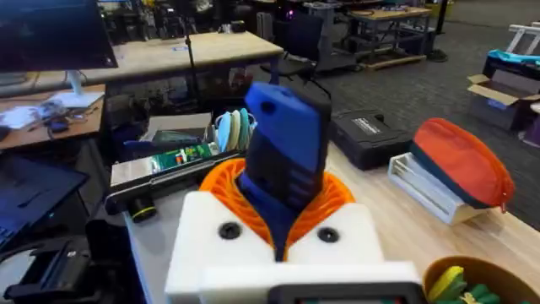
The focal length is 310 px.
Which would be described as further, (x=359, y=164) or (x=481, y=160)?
(x=359, y=164)

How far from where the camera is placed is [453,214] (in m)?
0.594

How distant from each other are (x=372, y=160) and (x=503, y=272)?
37.9cm

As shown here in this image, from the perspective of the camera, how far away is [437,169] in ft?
2.093

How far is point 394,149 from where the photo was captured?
759 mm

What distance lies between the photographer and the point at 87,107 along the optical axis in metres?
1.180

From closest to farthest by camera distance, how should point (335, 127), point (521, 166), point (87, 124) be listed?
point (335, 127) < point (87, 124) < point (521, 166)

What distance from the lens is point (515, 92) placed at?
238.0 centimetres

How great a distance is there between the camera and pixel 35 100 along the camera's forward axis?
1245 mm

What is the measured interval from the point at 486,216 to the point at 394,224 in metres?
0.192

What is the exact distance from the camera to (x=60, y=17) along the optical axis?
1050mm

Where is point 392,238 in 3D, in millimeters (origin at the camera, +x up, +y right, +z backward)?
(-172, 225, -584)

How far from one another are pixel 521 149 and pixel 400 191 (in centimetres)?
209.4

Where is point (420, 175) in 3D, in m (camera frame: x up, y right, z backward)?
(-0.060, 0.320, -0.673)

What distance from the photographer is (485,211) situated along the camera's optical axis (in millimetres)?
637

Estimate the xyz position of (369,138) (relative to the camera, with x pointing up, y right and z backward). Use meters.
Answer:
(0.022, 0.238, -0.769)

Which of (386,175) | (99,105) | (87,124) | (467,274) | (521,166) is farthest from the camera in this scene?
(521,166)

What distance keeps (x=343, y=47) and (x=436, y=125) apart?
3.593 m

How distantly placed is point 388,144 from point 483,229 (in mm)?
258

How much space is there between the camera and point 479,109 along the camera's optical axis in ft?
8.599

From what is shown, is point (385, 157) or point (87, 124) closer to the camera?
point (385, 157)

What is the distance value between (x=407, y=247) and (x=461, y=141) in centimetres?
23.7

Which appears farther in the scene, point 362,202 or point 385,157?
point 385,157
